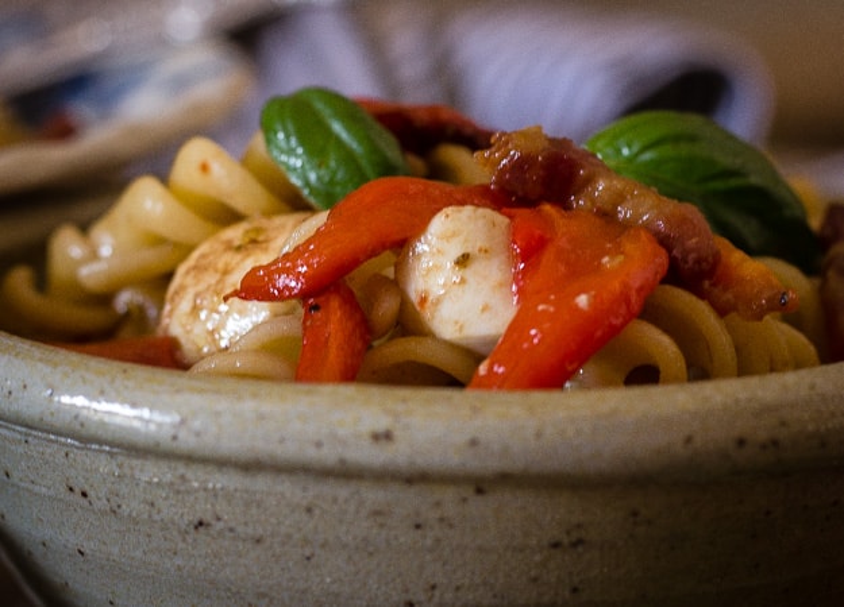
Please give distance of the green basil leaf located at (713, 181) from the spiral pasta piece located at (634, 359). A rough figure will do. The estimated distance from the spiral pasta piece located at (634, 359) to the green basil leaf located at (713, 181) is 2 inches.
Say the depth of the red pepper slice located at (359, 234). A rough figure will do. The red pepper slice located at (359, 234) sits 10 inches from the camera.
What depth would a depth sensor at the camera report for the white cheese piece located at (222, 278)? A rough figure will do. The white cheese piece located at (222, 278) has a depth from the camera of 11 inches.
